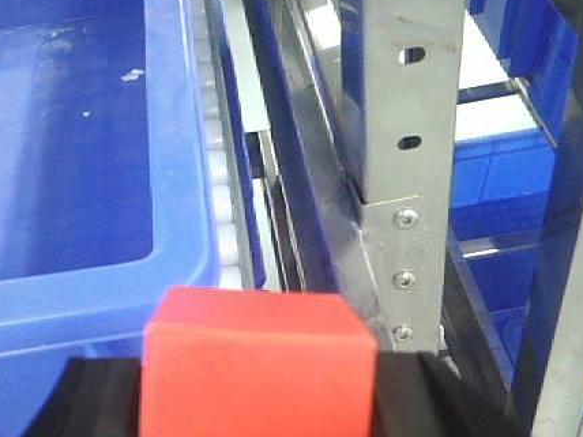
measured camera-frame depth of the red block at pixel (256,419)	0.095 metres
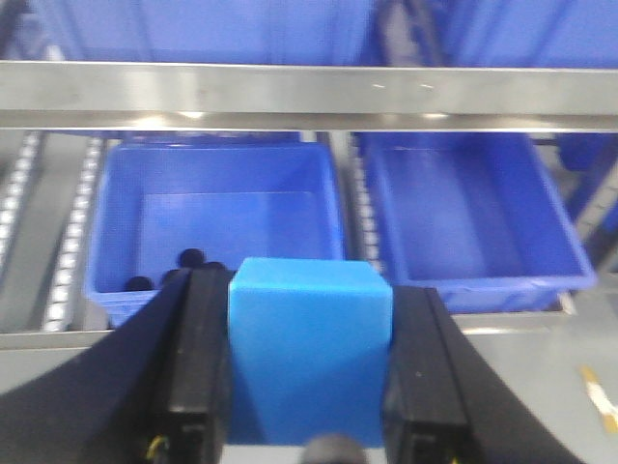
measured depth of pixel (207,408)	0.076 metres
